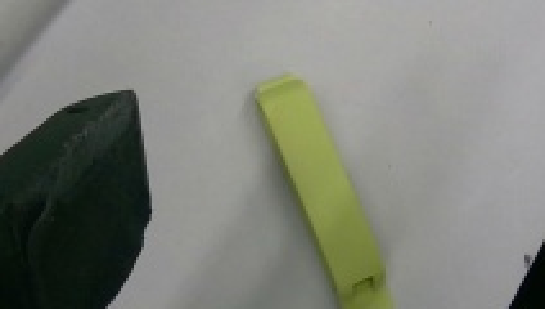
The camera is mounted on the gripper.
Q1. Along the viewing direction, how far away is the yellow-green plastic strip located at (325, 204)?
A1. approx. 0.14 meters

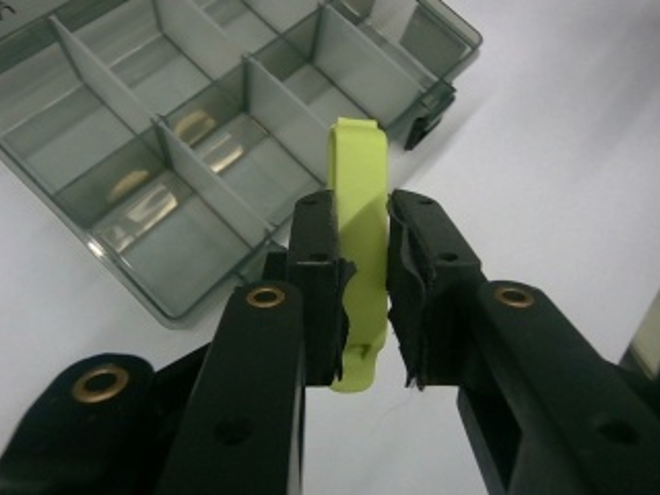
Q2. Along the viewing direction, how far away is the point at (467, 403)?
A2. approx. 0.08 meters

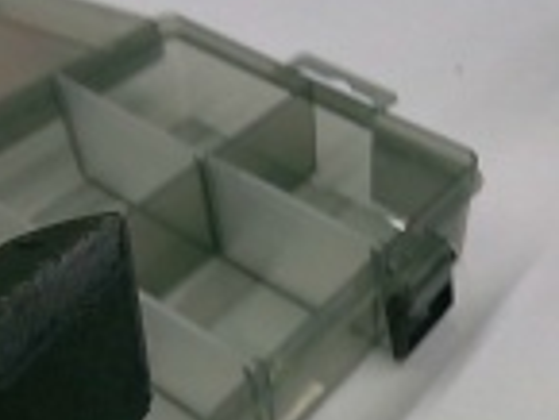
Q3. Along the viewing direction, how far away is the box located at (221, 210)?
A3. approx. 0.26 meters

